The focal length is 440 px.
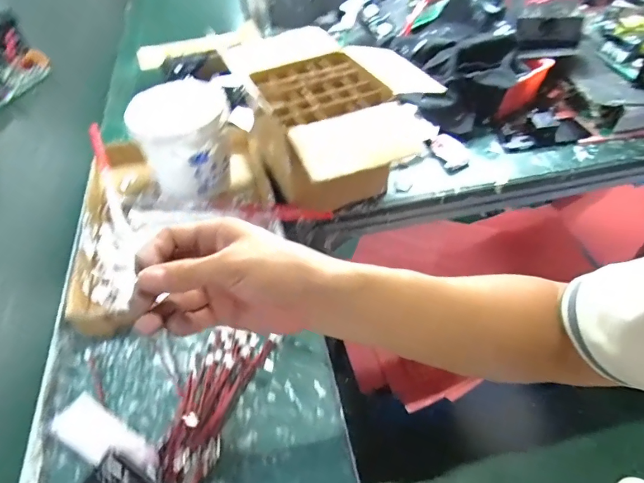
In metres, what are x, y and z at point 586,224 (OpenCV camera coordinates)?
(0.753, -0.049, 1.258)

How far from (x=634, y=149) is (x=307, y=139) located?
0.495 meters

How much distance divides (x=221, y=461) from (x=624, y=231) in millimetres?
1312

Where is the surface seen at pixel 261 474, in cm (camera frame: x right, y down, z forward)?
(-5.2, 20.0, 38.0)

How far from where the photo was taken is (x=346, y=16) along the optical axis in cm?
93.5

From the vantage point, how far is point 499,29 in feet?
2.268

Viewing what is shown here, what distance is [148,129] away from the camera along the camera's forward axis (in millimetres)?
529

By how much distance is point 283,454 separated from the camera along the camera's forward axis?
0.390 m

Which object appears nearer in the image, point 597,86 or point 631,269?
point 631,269

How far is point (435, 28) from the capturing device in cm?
76.0

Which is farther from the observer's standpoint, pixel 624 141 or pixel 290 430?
pixel 624 141

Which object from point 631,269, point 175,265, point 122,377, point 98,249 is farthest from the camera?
point 98,249

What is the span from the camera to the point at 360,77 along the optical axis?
553mm

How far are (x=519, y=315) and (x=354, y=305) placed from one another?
5.51 inches

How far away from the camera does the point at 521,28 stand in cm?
68.5

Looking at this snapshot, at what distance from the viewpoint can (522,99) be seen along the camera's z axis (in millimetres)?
678

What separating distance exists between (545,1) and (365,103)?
0.398m

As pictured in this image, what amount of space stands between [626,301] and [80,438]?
455mm

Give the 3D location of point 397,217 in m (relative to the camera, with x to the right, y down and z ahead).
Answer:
(0.107, -0.034, 0.625)

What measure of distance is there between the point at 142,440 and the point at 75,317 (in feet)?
0.490

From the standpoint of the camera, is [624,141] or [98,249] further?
[624,141]

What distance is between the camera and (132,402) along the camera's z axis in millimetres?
428

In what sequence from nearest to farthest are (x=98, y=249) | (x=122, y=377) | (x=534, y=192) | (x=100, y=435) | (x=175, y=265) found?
1. (x=175, y=265)
2. (x=100, y=435)
3. (x=122, y=377)
4. (x=98, y=249)
5. (x=534, y=192)
